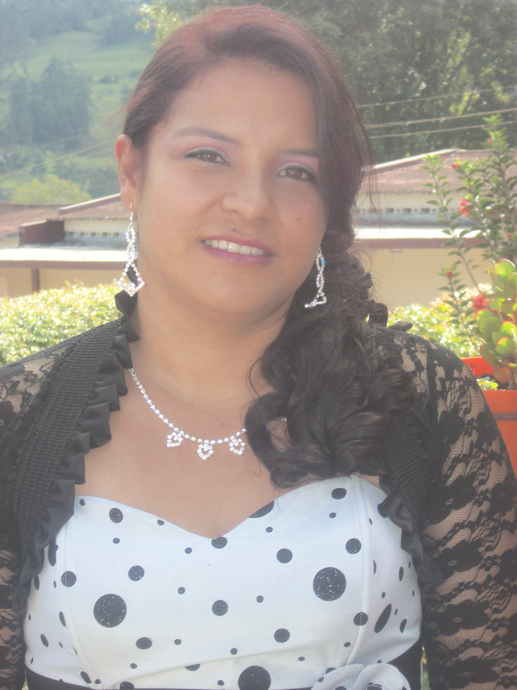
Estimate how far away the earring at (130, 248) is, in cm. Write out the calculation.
Edges: (131, 211), (142, 286)
Actual size ≈ 5.6 cm
Apparent size = √((142 − 131)² + (286 − 211)²) = 76 px
Focal length ≈ 2030 px
Distance from the camera = focal length × actual size / apparent size = 2030 × 5.6 / 76 = 149.6 cm
